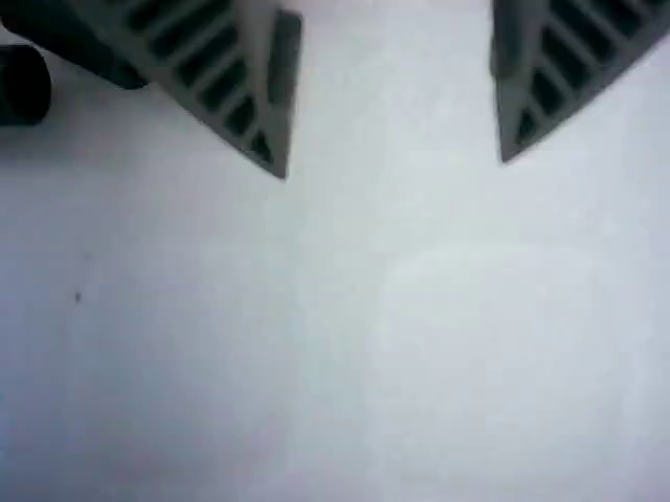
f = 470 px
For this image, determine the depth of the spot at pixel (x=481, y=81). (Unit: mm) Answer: Depth: 183 millimeters.
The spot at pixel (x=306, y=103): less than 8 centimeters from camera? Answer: nope
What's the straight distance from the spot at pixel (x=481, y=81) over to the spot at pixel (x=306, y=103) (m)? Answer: About 0.067 meters, straight-line.
